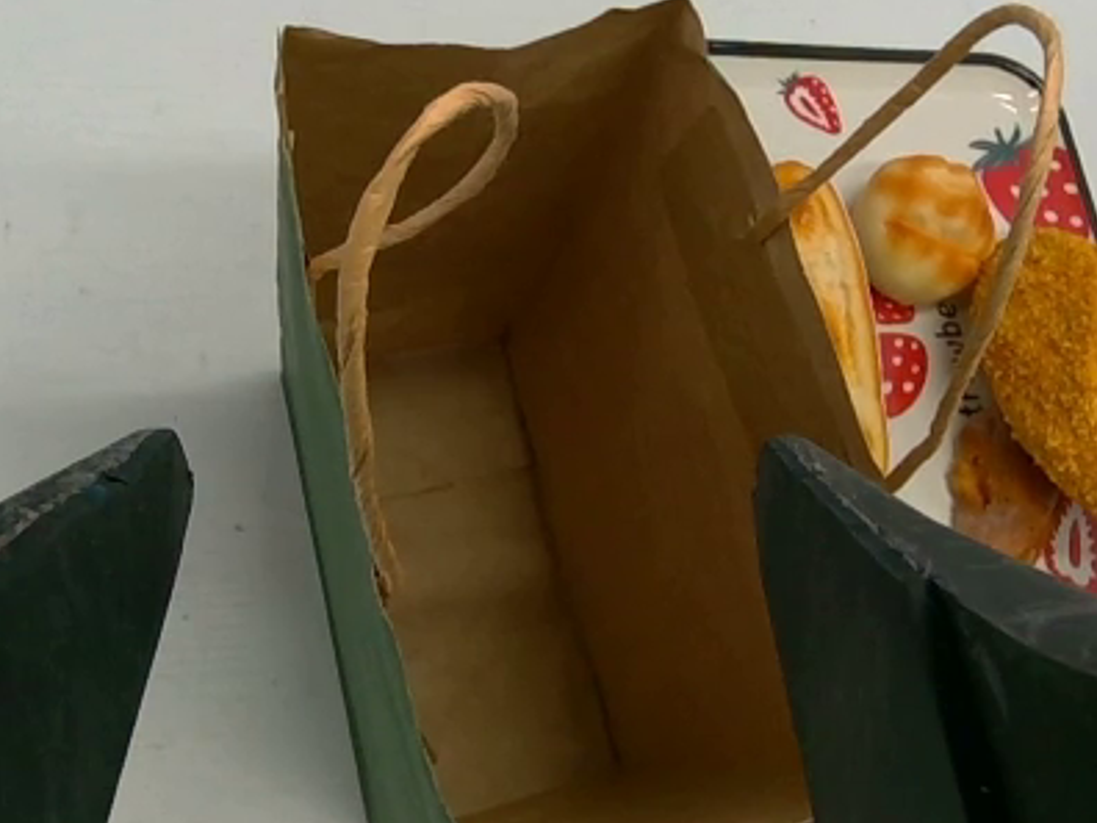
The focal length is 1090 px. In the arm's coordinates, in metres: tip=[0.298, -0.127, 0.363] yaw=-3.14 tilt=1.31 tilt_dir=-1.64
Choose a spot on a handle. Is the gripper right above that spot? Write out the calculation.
Handle: pixel (369, 231)
Going straight down, the gripper lands at: (305, 698)
Offset right in the image ≈ -0.016 m (measured parallel to the ground, though from here the point appears right of the landing spot)
Offset up in the image ≈ 0.031 m
Image right, in the arm's axes = (cos(yaw), sin(yaw)) = (cos(-3.14), sin(-3.14)) = (-1.000, -0.002)
Image up, in the arm's axes = (-sin(yaw), cos(yaw)) = (0.002, -1.000)
Move = offset right × image right + offset up × image up = -0.016 × (-1.000, -0.002) + 0.031 × (0.002, -1.000) = (0.016, -0.031) m
New position = tip + move = (0.298, -0.127) + (0.016, -0.031) = (0.314, -0.158) m
Distance to move = √(0.016² + (-0.031)²) = 0.035 m
Lined up (within 0.02 m)? 0.035 ≥ 0.02, so no
